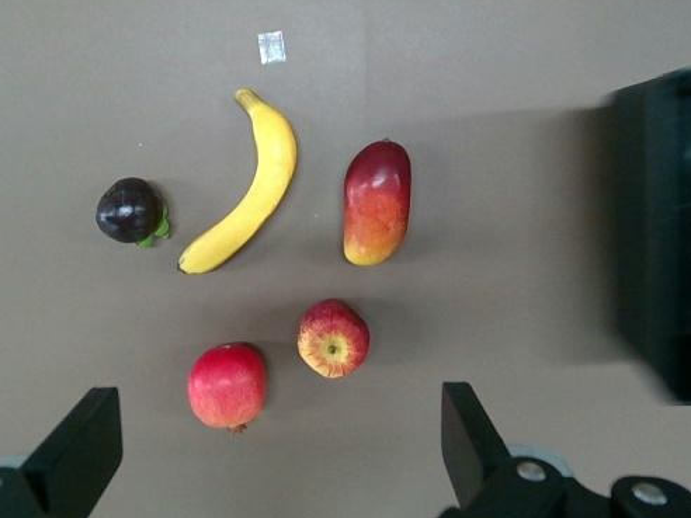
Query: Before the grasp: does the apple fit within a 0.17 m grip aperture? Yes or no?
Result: Yes.
